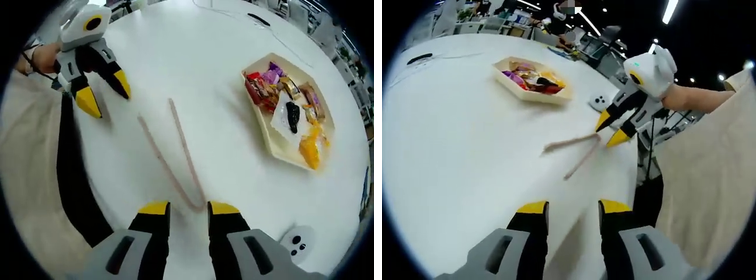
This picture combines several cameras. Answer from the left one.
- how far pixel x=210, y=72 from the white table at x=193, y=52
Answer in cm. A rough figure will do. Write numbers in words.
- seven centimetres
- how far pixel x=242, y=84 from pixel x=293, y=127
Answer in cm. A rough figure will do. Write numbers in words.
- ten centimetres
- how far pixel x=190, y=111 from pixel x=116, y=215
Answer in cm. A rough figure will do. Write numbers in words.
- nineteen centimetres
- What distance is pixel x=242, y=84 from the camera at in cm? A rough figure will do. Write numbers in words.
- seventeen centimetres
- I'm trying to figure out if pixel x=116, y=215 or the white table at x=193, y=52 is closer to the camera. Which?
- pixel x=116, y=215
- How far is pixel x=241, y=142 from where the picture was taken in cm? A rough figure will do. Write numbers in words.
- fifteen centimetres
